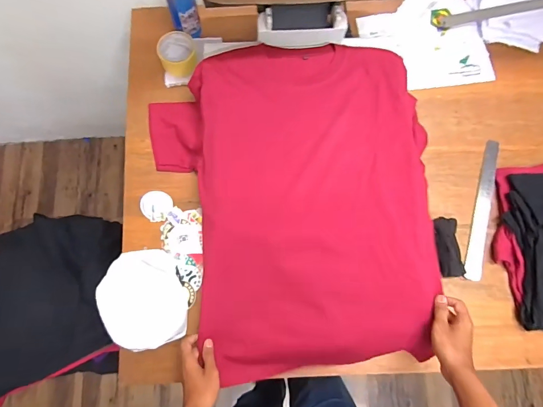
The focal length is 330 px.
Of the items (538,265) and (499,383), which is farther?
(499,383)

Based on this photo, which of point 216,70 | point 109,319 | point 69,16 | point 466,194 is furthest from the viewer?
point 69,16

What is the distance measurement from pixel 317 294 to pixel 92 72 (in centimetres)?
169.5

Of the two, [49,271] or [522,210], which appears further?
[49,271]

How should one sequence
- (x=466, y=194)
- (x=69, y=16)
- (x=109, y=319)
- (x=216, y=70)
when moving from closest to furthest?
(x=109, y=319) → (x=216, y=70) → (x=466, y=194) → (x=69, y=16)

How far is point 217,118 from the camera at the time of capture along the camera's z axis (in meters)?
0.675

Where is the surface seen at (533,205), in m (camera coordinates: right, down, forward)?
(0.536, 0.007, 0.717)

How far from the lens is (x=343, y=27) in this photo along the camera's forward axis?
724 millimetres

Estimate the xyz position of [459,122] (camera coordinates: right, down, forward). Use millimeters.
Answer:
(434, -184, 814)

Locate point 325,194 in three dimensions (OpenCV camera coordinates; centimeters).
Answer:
(10.5, -1.5, 66.7)

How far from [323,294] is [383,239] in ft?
0.515

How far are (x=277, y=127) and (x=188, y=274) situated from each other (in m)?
0.358

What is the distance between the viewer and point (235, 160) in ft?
2.175

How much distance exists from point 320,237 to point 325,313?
0.503 ft

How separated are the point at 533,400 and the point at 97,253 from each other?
1.819 metres

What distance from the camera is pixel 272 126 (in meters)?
0.677

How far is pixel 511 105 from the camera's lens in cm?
85.0

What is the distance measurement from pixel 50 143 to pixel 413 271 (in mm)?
1769

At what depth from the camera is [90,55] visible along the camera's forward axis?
168.6cm

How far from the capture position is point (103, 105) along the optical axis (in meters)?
1.791

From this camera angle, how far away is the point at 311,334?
0.658 m

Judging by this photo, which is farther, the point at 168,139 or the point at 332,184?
the point at 168,139

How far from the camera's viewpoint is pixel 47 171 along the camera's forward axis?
158.0 centimetres
